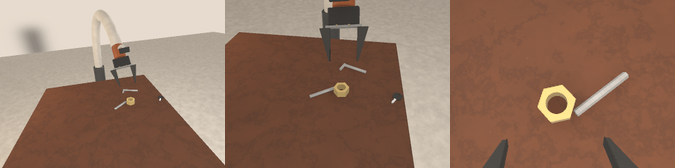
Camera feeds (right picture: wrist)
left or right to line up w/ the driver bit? Right.
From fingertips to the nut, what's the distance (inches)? 3.3 inches.
